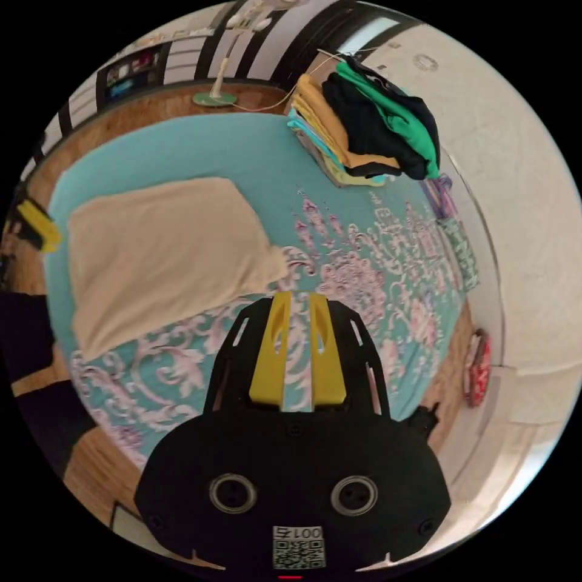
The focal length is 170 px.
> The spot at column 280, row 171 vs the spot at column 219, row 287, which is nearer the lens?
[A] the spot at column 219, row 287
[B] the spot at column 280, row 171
[A]
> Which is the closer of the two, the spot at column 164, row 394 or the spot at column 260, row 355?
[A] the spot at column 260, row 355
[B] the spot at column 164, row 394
[A]
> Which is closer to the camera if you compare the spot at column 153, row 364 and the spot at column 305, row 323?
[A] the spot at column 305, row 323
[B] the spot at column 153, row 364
[B]
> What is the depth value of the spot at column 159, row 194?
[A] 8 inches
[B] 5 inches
[A]
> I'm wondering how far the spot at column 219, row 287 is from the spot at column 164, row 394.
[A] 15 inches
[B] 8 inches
[B]
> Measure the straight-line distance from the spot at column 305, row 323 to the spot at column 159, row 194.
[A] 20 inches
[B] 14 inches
[B]
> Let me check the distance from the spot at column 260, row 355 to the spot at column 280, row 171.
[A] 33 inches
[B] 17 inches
[B]
